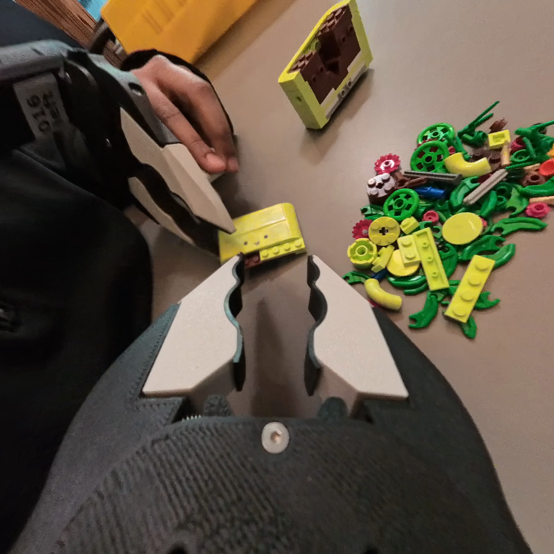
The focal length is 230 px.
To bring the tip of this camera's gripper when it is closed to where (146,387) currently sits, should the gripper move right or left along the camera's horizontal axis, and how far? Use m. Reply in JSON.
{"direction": "left", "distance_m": 0.035}

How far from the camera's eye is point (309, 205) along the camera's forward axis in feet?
0.574

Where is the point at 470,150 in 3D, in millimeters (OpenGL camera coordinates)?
(109, 71, -131)

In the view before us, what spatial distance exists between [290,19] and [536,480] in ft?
1.367

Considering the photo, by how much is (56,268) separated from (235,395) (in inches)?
7.46

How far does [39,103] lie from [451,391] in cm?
27.4

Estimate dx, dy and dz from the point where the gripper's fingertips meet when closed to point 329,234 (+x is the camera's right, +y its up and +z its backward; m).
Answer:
(0.036, 0.015, -0.007)

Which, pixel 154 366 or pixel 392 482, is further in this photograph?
pixel 154 366

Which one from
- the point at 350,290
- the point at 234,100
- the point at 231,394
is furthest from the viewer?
the point at 234,100

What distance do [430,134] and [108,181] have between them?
31.6cm

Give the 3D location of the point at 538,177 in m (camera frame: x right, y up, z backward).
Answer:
(0.123, 0.047, -0.109)

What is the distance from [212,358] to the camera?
0.071 m

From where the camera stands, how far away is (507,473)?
90 millimetres

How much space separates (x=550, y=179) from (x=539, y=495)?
5.14 inches

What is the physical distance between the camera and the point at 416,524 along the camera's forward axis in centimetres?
3.9

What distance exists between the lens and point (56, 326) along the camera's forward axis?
182 mm

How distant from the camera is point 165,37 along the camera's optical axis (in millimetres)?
317

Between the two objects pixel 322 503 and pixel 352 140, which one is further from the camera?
pixel 352 140

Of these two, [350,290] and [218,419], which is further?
[350,290]

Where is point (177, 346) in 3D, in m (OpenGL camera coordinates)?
(-0.032, -0.023, -0.075)

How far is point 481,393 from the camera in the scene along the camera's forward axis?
101 mm

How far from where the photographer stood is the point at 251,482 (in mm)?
44

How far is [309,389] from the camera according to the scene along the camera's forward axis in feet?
0.260

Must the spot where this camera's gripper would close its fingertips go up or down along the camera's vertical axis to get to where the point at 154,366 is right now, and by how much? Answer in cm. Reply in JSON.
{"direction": "down", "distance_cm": 4.1}

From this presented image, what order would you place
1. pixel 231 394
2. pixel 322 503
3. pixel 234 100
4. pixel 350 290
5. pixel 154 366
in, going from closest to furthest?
pixel 322 503 → pixel 154 366 → pixel 350 290 → pixel 231 394 → pixel 234 100

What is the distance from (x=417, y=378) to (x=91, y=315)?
23.6 cm

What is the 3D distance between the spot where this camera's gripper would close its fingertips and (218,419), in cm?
11.1
